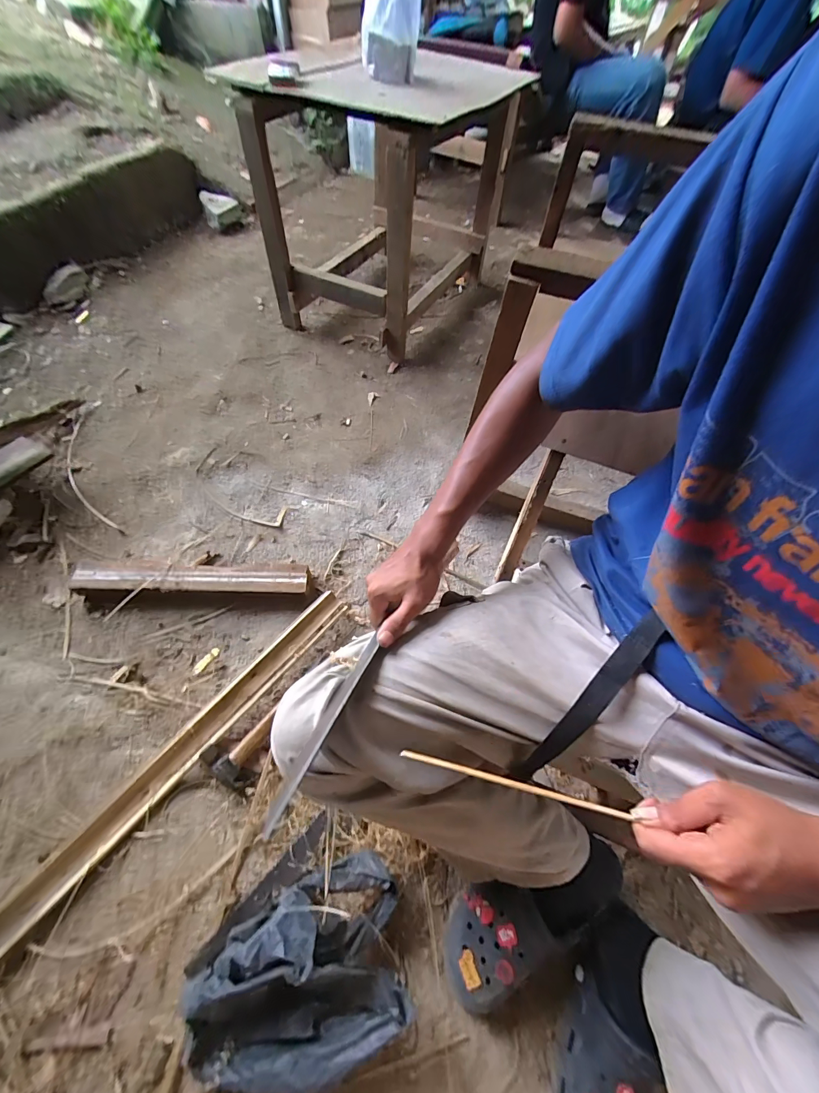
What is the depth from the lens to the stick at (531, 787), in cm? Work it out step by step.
Opposite edges: (401, 751), (636, 819)
Actual size parallel to the image plane ≈ 20.9 cm
Size in pixels = √((636 - 401)² + (819 - 751)²) = 245 px
Focal length ≈ 370 px
Distance from the camera = focal length · actual size / size in pixels = 370 · 20.9 / 245 = 31.6 cm
